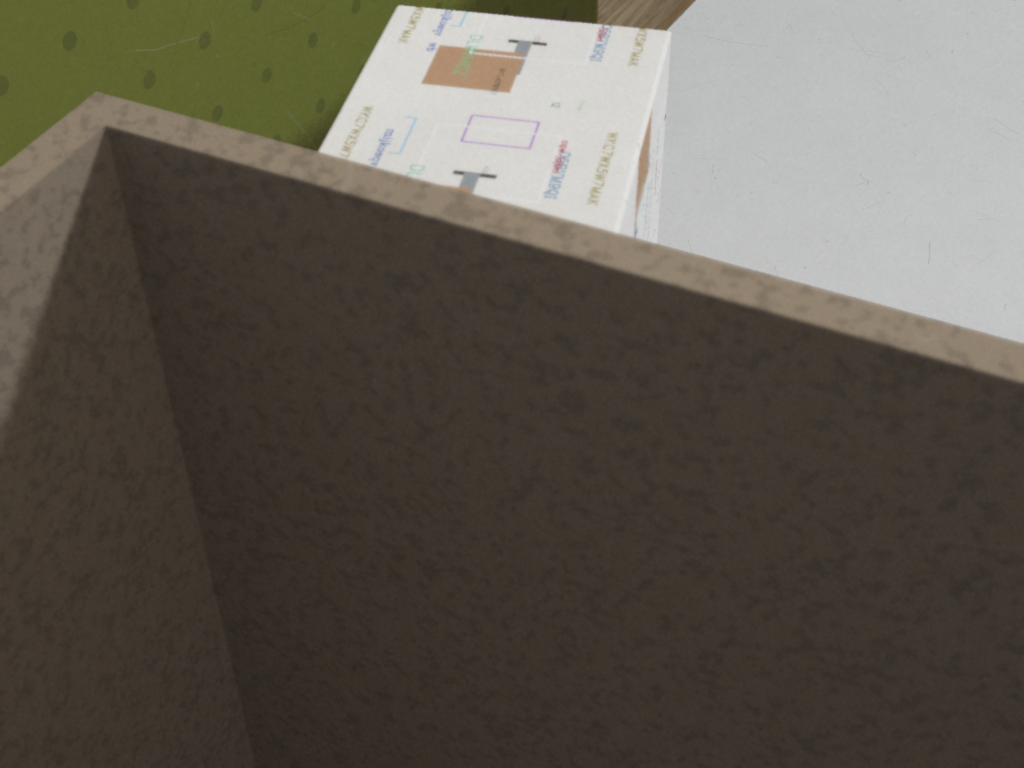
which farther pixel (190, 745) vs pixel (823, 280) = pixel (823, 280)
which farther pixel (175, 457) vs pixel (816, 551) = pixel (175, 457)
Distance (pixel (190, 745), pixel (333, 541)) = 78 millimetres
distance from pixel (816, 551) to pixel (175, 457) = 131 millimetres
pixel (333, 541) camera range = 294 millimetres
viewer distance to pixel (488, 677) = 301 millimetres
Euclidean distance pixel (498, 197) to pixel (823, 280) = 306 millimetres
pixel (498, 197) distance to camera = 281 millimetres
